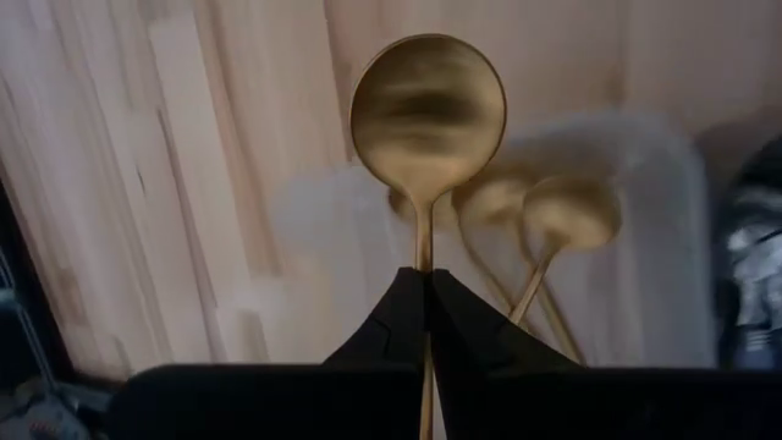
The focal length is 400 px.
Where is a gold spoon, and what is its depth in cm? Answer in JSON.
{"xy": [428, 109], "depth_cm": 10.2}
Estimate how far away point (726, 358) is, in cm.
18.3
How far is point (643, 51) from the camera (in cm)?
16.7
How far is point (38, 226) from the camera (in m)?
0.370
